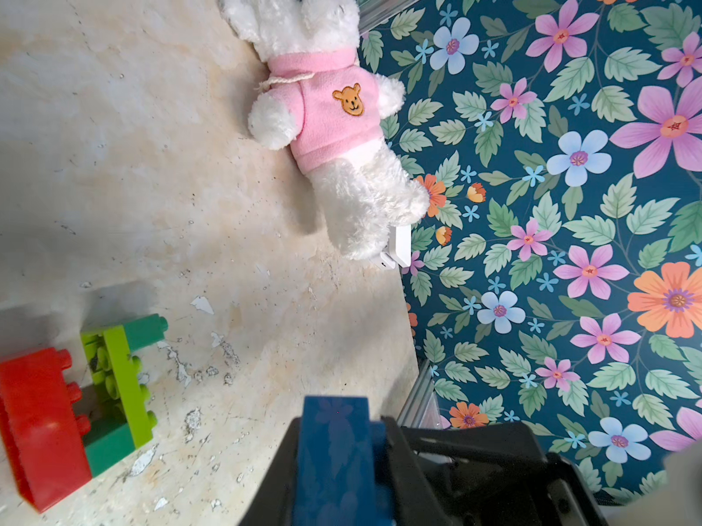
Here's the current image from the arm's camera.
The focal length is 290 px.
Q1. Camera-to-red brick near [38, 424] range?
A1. 12.8cm

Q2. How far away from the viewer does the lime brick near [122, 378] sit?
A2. 15.6cm

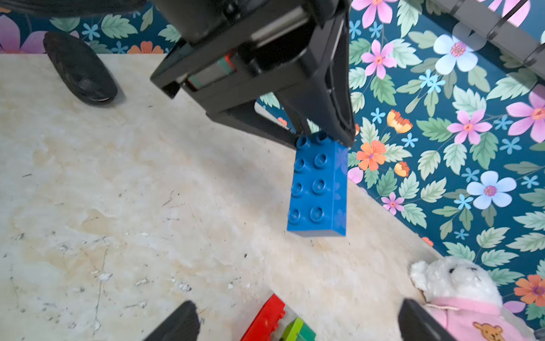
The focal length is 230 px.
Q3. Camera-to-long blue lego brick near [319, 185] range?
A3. 14.1cm

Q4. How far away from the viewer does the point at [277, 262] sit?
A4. 34.8cm

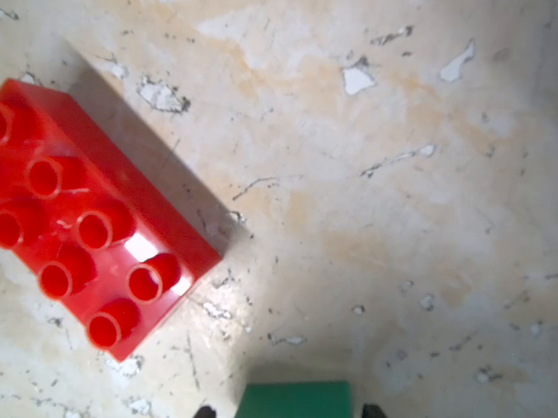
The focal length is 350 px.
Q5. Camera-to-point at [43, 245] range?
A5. 8.6cm

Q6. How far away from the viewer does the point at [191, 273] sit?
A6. 8.5cm

